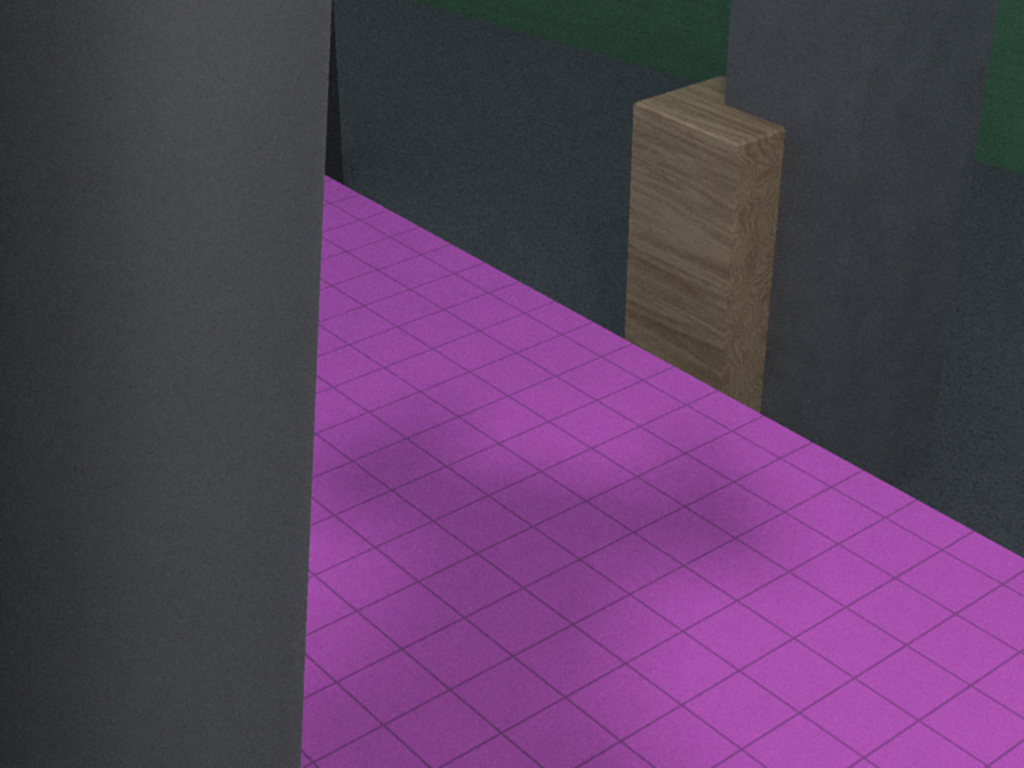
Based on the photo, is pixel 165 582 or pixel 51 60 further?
pixel 165 582

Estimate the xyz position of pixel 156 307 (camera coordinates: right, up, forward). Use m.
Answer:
(-0.051, 0.011, 0.240)

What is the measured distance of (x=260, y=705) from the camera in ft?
0.902

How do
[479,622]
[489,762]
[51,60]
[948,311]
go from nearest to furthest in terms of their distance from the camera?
[51,60] < [489,762] < [479,622] < [948,311]

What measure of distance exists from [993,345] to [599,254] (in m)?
0.763

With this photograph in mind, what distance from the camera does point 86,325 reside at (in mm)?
239

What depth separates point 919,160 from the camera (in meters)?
2.228

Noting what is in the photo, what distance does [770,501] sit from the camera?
832 mm

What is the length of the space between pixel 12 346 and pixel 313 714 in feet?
1.560

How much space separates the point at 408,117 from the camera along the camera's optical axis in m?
3.824

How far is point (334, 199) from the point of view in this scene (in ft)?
3.780

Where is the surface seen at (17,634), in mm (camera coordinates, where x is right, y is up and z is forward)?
(-77, -39, 259)

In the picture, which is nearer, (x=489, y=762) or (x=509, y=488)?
(x=489, y=762)

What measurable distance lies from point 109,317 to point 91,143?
2.5cm

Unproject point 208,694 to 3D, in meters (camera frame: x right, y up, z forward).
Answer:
(-0.049, -0.050, 0.265)

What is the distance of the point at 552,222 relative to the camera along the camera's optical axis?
3.327m

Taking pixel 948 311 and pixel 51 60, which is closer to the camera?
pixel 51 60

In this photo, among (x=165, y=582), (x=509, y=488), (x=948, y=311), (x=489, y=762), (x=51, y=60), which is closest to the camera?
(x=51, y=60)

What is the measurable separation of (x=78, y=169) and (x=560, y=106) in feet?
12.172

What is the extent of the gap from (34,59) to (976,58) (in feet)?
7.036

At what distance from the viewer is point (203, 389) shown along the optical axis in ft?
0.810

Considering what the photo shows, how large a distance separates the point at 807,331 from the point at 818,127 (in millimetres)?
299

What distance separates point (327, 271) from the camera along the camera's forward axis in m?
1.055
